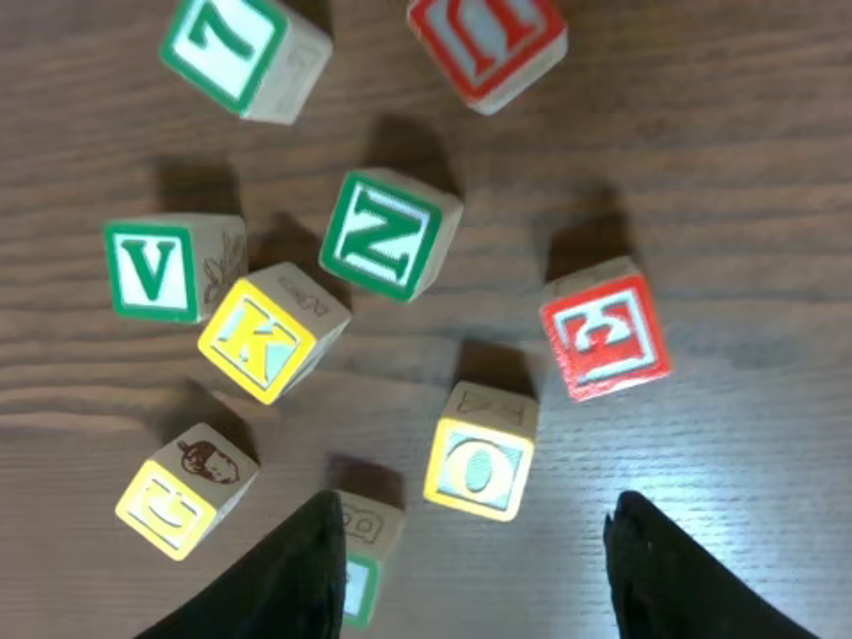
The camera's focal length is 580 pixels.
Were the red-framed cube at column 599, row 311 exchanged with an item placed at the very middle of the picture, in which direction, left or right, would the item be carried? right
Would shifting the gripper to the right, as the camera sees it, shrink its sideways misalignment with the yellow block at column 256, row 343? no
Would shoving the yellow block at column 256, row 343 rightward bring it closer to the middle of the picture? yes
